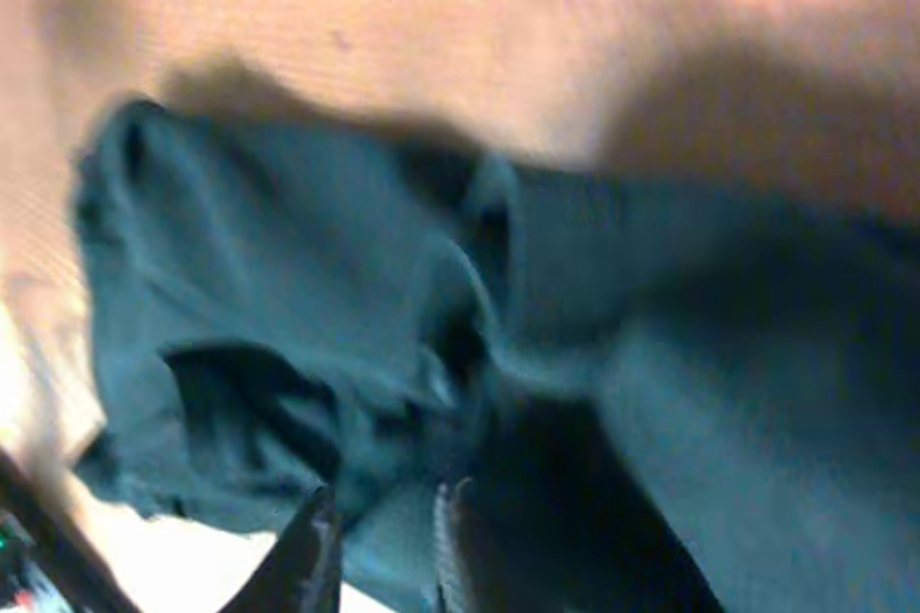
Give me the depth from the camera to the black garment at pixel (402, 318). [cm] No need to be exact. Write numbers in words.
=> Seventeen centimetres
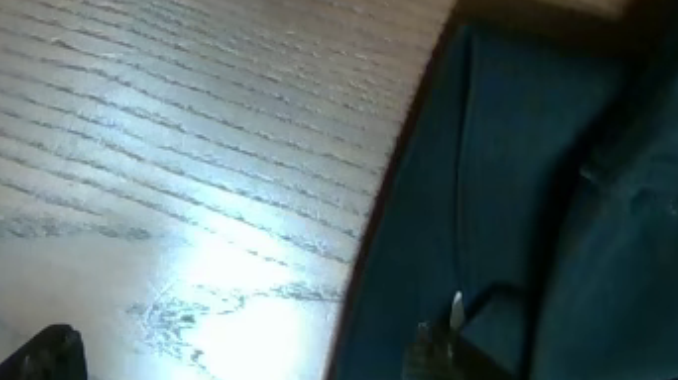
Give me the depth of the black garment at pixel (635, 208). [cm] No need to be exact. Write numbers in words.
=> Nineteen centimetres
